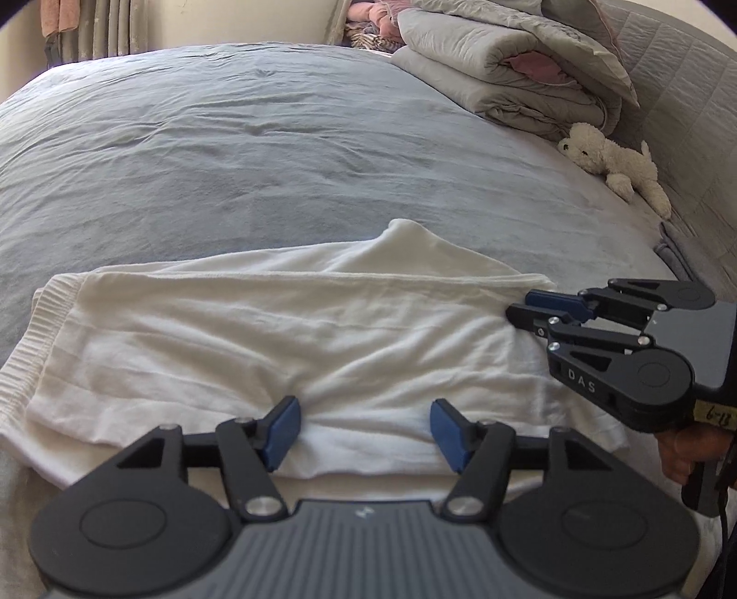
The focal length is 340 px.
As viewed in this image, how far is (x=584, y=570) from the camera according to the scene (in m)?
0.037

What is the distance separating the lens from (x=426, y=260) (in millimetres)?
234

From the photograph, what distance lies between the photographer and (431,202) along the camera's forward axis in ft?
1.043

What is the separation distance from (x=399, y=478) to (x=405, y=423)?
0.028m

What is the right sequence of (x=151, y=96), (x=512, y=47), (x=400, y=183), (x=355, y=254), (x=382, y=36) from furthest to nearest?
(x=382, y=36), (x=512, y=47), (x=151, y=96), (x=400, y=183), (x=355, y=254)

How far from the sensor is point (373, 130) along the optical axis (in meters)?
0.417

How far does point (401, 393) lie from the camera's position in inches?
6.76

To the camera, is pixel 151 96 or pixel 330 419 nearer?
pixel 330 419

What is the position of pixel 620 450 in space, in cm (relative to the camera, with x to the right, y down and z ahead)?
(17.2, 8.4, 17.0)

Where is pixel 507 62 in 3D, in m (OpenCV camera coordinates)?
(0.320, -0.580, 0.547)

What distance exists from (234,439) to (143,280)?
0.136 meters

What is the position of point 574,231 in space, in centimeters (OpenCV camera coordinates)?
(27.3, -12.0, 37.4)

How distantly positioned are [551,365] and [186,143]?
404 millimetres

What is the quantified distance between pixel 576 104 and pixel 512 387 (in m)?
0.883

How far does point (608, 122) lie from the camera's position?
2.270 ft

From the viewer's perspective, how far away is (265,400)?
0.153 metres

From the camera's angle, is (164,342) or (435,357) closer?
(164,342)

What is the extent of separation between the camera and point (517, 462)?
0.278 ft

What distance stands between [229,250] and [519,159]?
0.504 metres

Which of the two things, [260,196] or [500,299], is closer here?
[500,299]

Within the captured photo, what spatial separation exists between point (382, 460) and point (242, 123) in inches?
16.60

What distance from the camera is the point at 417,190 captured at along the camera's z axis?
328mm

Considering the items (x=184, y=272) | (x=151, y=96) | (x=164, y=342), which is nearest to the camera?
(x=164, y=342)
